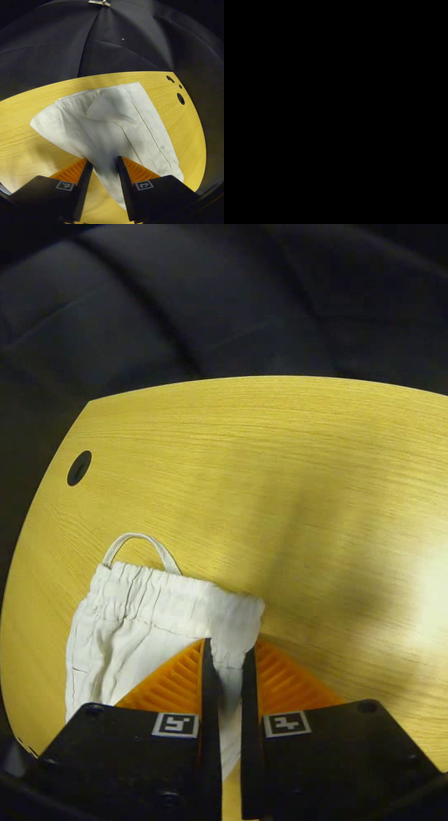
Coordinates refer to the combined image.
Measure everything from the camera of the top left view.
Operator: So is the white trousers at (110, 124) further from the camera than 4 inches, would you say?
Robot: yes
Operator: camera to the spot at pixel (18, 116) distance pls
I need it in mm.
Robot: Its depth is about 104 millimeters.
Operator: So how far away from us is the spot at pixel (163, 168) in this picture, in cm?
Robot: Looks like 16.0 centimeters.
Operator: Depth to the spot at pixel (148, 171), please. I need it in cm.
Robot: 8.0 centimeters from the camera.
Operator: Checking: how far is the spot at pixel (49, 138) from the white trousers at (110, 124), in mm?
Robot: Roughly 95 millimeters.
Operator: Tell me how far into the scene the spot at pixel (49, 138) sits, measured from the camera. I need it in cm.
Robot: 10.8 centimeters or so.
